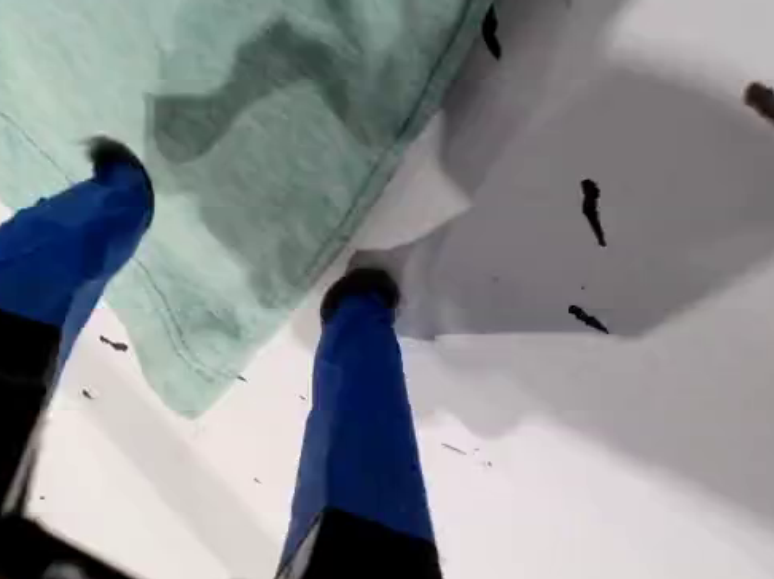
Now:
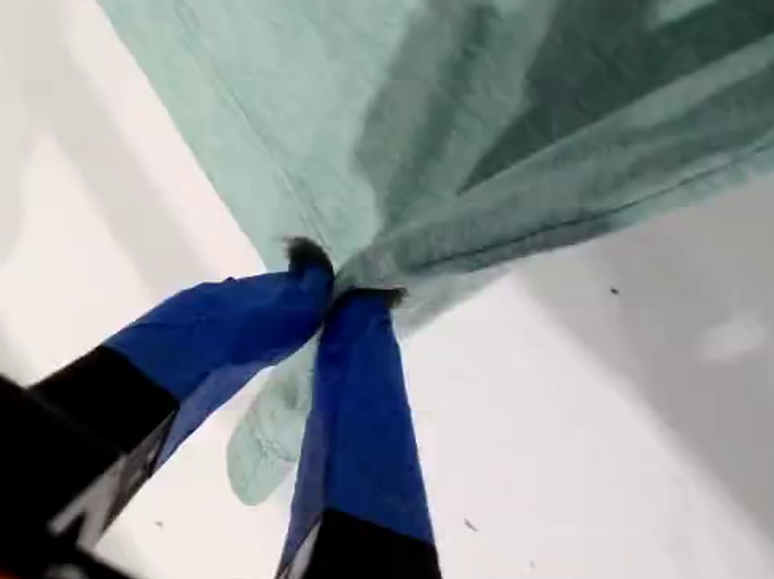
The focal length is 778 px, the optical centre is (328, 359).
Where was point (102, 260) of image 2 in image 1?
out of view
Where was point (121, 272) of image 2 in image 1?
out of view
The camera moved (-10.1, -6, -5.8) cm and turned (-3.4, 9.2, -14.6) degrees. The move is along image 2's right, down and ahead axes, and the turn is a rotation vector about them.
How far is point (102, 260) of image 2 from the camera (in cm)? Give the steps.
Match in image 1: out of view, so can't triangulate
Depth by eye ≈ 33.3 cm
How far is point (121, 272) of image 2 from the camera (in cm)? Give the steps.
Match in image 1: out of view, so can't triangulate
Depth by eye ≈ 32.8 cm
